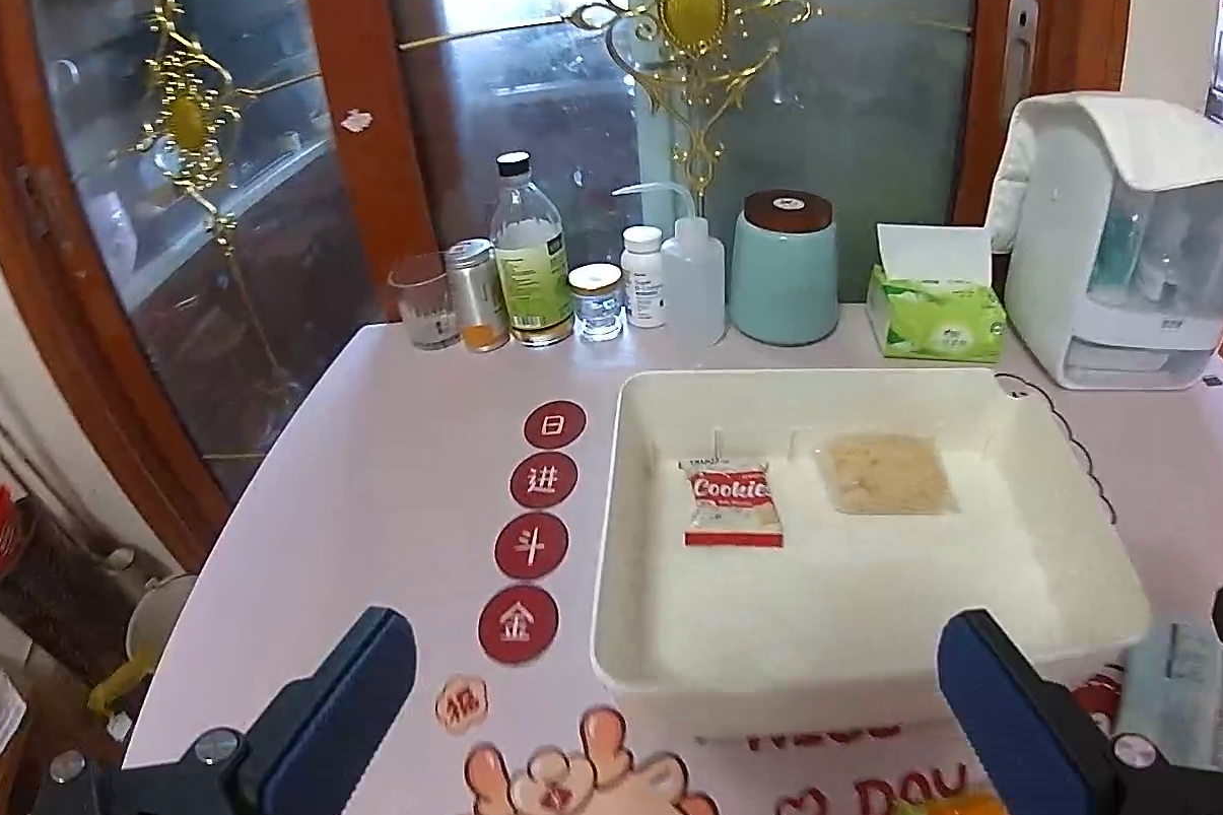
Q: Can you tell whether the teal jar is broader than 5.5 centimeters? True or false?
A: true
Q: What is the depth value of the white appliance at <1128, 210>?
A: approximately 42.3 centimeters
